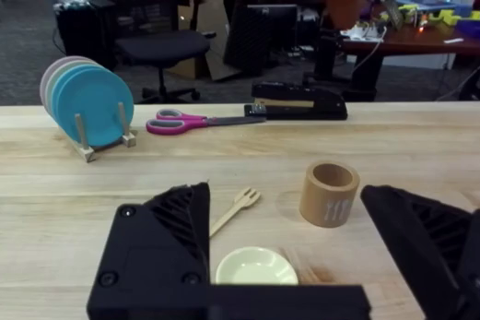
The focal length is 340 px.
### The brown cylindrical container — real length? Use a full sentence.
The real-world length of the brown cylindrical container comes to approximately 0.077 metres.

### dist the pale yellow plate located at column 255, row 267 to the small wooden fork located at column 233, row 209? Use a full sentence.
The 3D distance between the pale yellow plate and the small wooden fork comes to 0.088 metres.

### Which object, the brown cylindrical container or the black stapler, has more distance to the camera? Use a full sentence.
Between the brown cylindrical container and the black stapler, the more distant from the lens is the black stapler.

